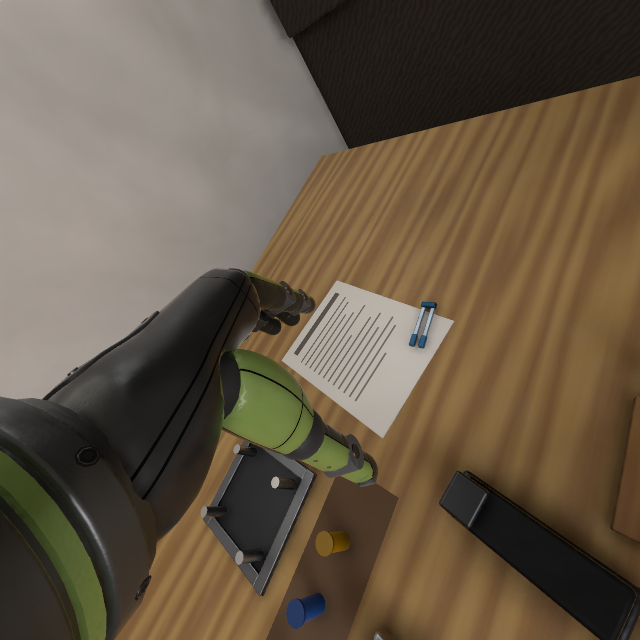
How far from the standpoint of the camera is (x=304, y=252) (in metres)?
0.79

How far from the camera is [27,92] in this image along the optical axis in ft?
2.19

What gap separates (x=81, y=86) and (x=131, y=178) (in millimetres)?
216

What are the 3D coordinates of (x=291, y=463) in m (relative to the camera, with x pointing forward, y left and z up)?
(0.498, 0.049, -0.245)

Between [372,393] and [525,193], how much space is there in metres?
0.45

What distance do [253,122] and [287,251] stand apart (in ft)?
2.01

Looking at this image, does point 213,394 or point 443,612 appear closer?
point 213,394

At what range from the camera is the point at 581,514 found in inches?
11.96

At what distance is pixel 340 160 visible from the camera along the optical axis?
924 millimetres

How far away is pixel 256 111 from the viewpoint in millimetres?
1085

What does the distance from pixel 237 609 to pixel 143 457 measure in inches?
22.07

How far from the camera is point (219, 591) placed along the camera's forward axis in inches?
18.38

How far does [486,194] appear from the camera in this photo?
562 millimetres

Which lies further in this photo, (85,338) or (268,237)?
(268,237)

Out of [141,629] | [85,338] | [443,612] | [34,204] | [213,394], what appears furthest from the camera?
[85,338]

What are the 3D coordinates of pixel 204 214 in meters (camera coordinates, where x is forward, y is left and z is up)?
(1.014, 0.402, 0.368)

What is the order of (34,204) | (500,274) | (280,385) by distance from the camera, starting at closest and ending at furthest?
(280,385)
(500,274)
(34,204)

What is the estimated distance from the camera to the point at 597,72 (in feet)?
2.78

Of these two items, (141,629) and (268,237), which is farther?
(268,237)

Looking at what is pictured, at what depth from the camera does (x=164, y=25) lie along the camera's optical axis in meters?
0.83

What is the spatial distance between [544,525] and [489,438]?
0.318 ft

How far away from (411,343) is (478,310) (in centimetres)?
11.6

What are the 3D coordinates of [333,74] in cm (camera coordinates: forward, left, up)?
(119.2, -5.5, 100.5)
